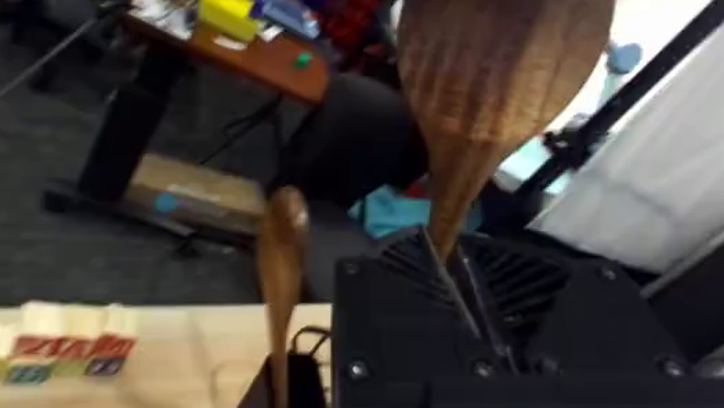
estimated depth of the point at 288,161 (m): 1.58
more distant of the point at 108,296 / the point at 694,267: point at 694,267
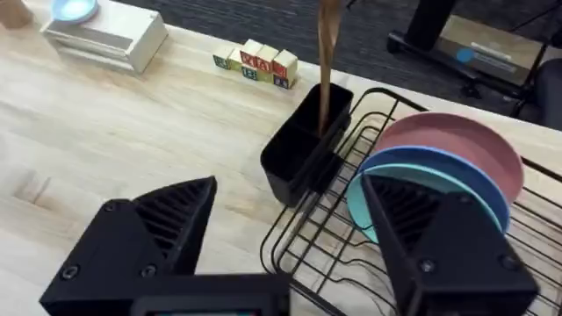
estimated depth of the point at 63,61 (m): 0.62
more distant of the point at 56,119 / the point at 333,146: point at 56,119
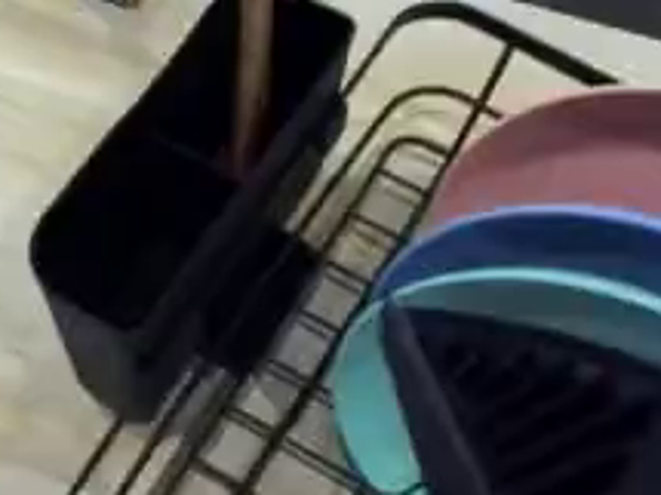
estimated depth of the point at 324,352 (m): 0.51
more distant of the point at 601,324 / the point at 364,425: point at 364,425
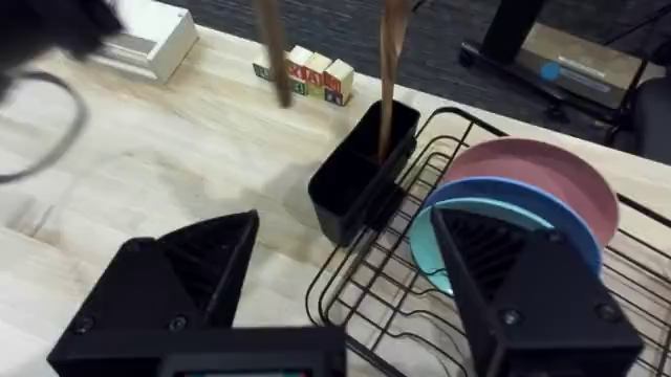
estimated depth of the point at 294,36 (m): 1.95
more distant of the point at 446,318 / the point at 647,16: point at 647,16
